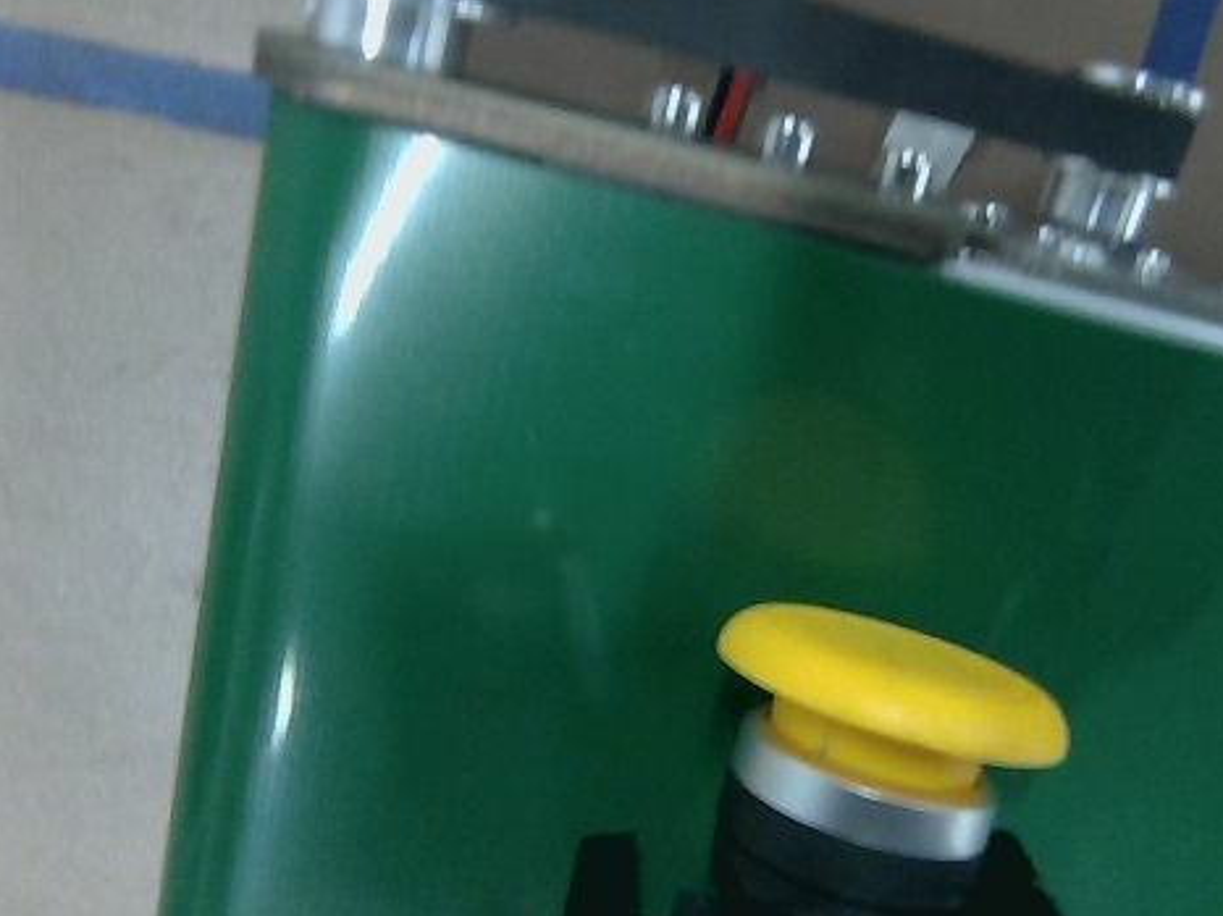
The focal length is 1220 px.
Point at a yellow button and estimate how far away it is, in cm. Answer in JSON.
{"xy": [893, 709], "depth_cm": 12.7}
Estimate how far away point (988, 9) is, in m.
0.201
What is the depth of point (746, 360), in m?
0.142
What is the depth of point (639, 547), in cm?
14.6
